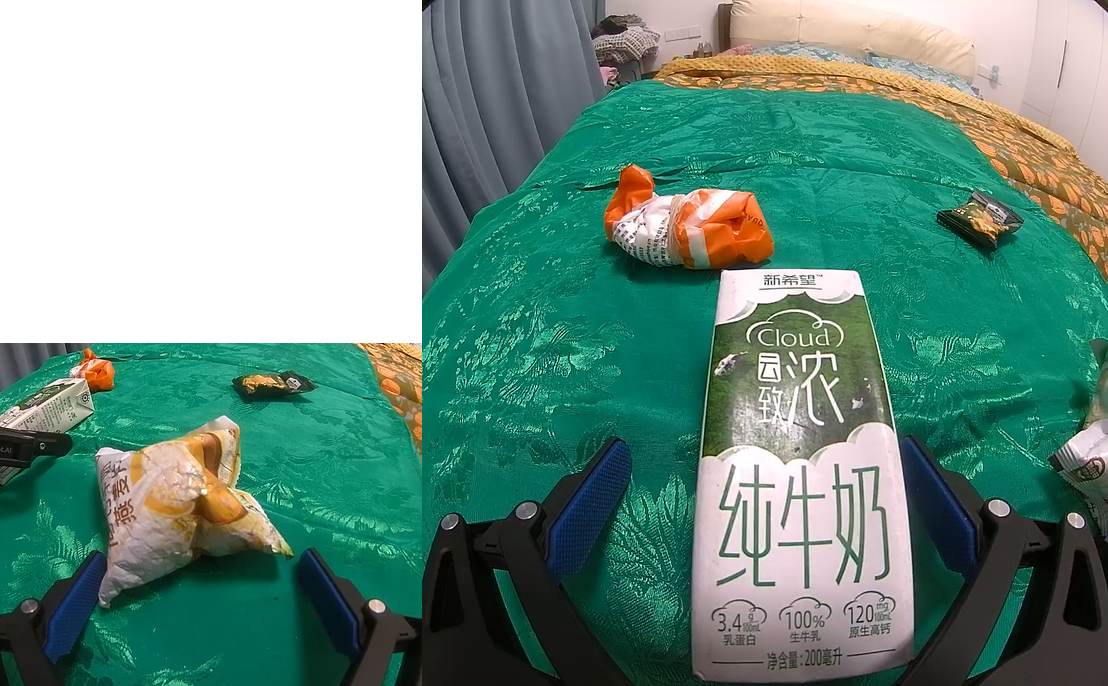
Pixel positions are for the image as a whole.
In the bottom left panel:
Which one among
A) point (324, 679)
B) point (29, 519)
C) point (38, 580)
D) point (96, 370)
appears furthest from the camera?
point (96, 370)

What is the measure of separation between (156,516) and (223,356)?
35.4 cm

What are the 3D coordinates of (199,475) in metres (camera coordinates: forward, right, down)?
(0.097, -0.005, -0.015)

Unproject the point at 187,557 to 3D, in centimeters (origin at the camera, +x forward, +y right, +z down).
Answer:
(10.0, -0.9, 1.8)

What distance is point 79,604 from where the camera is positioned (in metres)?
0.081

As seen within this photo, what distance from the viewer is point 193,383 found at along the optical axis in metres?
0.260

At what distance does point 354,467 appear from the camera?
16.1 cm

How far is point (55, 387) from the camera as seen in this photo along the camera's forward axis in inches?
6.94

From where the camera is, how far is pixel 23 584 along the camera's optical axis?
0.327ft

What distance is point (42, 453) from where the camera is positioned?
145 millimetres

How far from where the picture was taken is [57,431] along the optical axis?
178 millimetres

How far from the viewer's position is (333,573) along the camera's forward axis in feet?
0.291

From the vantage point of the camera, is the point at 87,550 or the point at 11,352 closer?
the point at 87,550

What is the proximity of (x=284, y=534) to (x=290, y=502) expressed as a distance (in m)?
0.023

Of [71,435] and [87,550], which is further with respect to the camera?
[71,435]

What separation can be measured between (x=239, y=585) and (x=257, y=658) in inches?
1.36

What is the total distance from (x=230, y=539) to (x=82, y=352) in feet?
1.781
